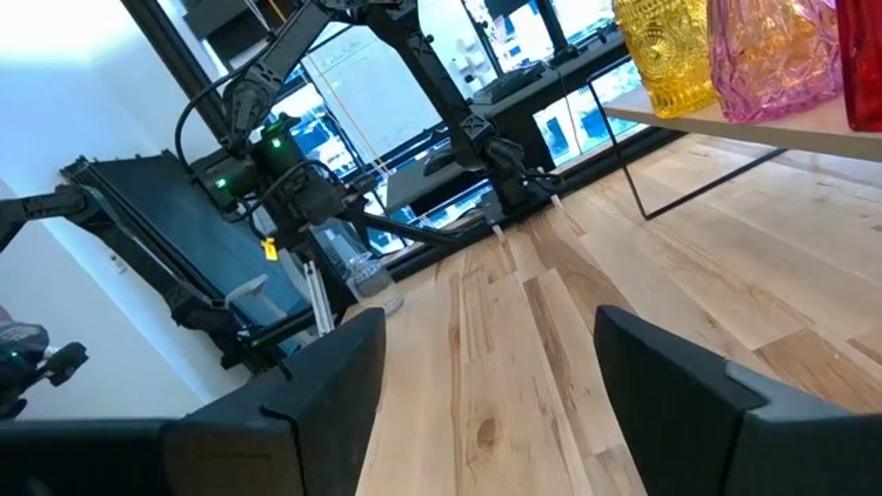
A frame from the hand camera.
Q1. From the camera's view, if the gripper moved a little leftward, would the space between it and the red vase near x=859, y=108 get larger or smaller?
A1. larger

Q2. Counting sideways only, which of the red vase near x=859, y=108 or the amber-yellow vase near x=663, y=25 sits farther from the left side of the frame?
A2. the red vase

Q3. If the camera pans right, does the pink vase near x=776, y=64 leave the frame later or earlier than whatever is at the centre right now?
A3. later

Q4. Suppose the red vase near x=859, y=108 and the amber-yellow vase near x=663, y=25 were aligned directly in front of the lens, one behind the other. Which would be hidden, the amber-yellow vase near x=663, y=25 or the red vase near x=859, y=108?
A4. the amber-yellow vase

